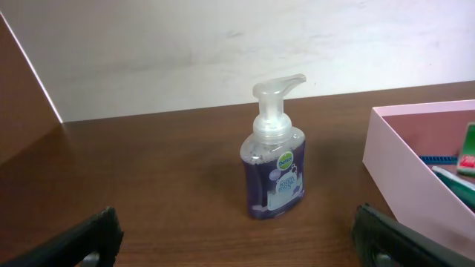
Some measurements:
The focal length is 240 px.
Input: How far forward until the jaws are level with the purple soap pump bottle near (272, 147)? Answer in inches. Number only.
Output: 6.0
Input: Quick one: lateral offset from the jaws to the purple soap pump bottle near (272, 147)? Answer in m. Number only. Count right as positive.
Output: 0.037
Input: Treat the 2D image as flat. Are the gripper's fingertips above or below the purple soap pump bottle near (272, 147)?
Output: below
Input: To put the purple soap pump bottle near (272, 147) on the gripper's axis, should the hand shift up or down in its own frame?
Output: down
